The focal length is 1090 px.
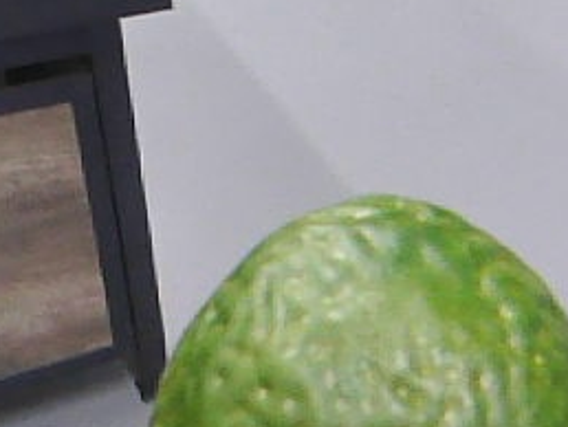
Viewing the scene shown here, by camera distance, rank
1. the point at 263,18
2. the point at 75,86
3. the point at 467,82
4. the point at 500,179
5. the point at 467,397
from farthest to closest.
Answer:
the point at 263,18
the point at 467,82
the point at 500,179
the point at 75,86
the point at 467,397

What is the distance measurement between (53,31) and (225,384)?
3.916 feet

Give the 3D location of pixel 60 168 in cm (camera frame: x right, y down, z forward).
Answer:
(-27.7, -5.6, 138.0)

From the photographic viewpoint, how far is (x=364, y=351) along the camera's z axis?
0.356 ft

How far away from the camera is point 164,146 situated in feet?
7.372

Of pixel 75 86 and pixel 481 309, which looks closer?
pixel 481 309

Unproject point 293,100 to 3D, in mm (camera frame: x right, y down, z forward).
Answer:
(22, -252, 2404)

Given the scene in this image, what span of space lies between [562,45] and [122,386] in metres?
1.485

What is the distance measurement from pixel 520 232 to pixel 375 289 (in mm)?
1926

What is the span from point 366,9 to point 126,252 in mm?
1503

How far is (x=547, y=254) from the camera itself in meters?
1.932

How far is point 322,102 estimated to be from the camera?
94.26 inches

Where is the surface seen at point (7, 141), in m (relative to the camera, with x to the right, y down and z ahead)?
(-0.328, -0.085, 1.331)

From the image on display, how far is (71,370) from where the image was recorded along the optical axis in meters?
1.559

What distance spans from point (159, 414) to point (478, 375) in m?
0.037

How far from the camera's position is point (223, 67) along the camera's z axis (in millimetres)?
2532

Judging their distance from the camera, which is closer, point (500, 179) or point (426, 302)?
point (426, 302)

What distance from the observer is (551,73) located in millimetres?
2507

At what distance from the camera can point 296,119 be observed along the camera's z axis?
2333 mm

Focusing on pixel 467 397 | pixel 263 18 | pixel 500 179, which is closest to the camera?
pixel 467 397

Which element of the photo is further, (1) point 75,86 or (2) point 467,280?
(1) point 75,86

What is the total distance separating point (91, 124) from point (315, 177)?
0.846m

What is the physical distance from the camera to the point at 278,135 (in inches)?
89.87
